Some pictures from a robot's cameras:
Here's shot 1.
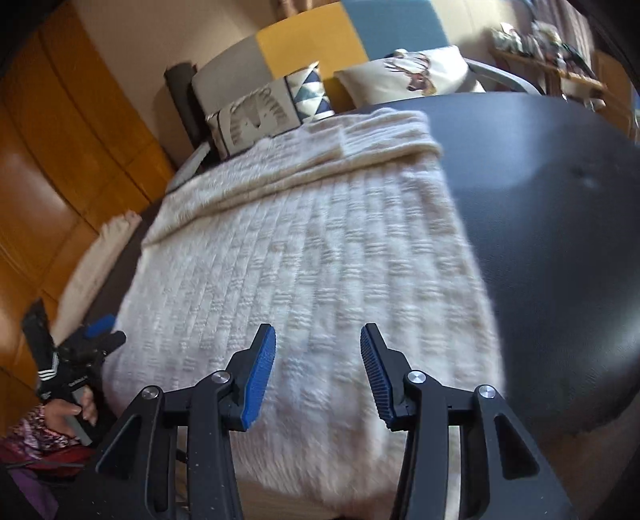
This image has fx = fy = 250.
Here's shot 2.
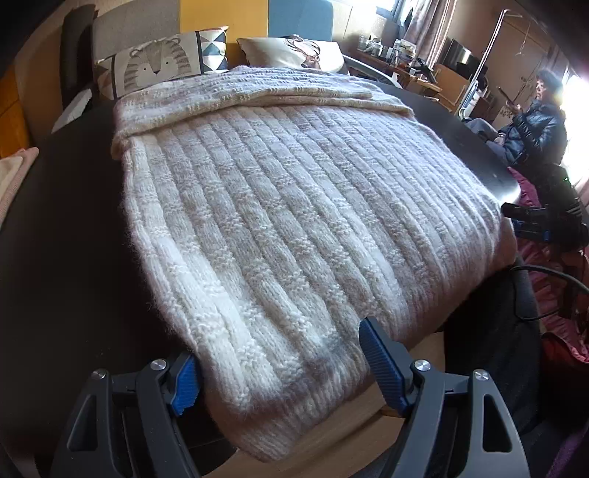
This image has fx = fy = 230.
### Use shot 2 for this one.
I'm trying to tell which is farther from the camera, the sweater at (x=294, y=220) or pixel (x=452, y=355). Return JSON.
{"result": "pixel (x=452, y=355)"}

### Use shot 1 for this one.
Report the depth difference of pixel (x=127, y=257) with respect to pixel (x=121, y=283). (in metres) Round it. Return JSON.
{"result_m": 0.07}

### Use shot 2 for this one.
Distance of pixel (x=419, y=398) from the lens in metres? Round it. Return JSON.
{"result_m": 0.05}

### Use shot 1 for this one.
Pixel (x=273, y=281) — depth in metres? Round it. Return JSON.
{"result_m": 0.20}

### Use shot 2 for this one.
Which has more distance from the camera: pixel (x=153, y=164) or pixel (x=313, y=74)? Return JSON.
{"result": "pixel (x=313, y=74)"}

